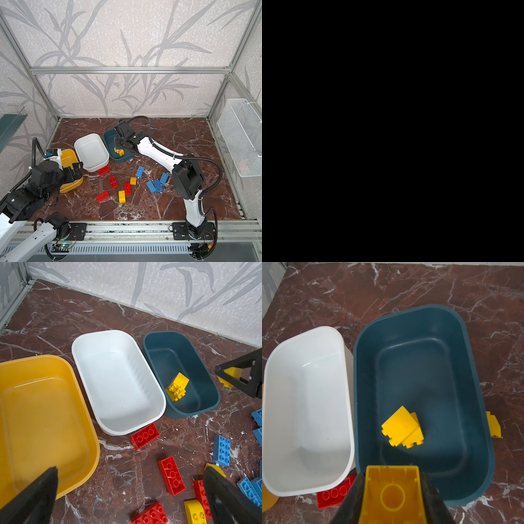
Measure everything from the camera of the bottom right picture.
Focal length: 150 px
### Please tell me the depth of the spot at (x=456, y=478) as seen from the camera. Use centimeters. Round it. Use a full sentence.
The spot at (x=456, y=478) is at a depth of 21 centimeters.

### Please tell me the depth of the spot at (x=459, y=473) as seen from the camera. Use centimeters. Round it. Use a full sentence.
The spot at (x=459, y=473) is at a depth of 21 centimeters.

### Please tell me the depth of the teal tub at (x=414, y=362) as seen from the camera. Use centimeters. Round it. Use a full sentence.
The teal tub at (x=414, y=362) is at a depth of 28 centimeters.

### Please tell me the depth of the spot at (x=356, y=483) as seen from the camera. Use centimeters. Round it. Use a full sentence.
The spot at (x=356, y=483) is at a depth of 8 centimeters.

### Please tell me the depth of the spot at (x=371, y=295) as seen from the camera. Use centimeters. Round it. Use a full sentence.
The spot at (x=371, y=295) is at a depth of 34 centimeters.

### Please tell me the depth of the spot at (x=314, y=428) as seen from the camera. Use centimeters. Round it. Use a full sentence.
The spot at (x=314, y=428) is at a depth of 30 centimeters.

